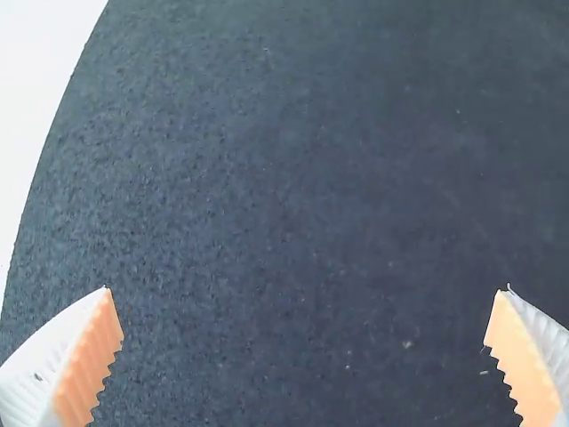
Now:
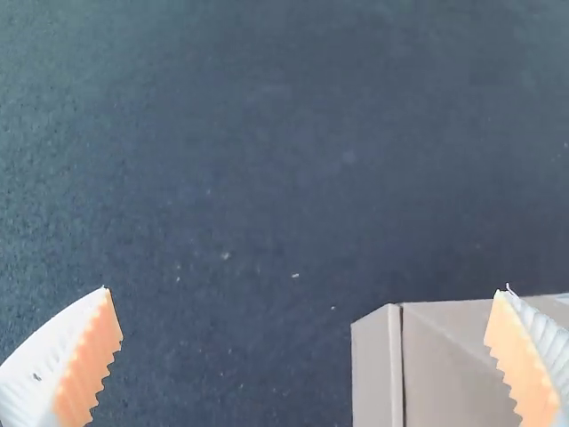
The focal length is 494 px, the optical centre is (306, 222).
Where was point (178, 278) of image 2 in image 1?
[346, 366]
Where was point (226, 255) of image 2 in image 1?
[407, 343]
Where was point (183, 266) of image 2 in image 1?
[355, 351]
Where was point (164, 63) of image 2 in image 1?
[335, 95]
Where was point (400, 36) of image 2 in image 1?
out of view
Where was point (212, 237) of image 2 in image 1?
[393, 319]
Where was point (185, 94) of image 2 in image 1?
[363, 137]
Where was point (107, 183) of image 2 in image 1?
[262, 240]
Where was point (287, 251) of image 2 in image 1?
[477, 340]
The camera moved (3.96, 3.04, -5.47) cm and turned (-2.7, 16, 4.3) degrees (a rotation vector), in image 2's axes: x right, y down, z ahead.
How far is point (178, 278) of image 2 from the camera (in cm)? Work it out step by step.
Same point in image 1: (346, 366)
Lens distortion: too large to triangulate
Depth ≈ 31.6 cm
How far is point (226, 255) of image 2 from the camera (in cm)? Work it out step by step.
Same point in image 1: (407, 343)
Lens distortion: too large to triangulate
Depth ≈ 32.6 cm
